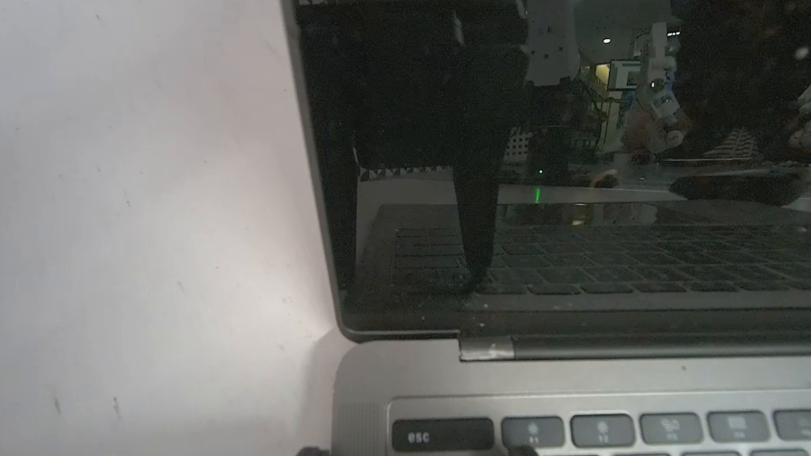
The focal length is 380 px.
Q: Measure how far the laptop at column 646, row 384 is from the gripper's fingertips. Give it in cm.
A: About 7.7 centimeters.
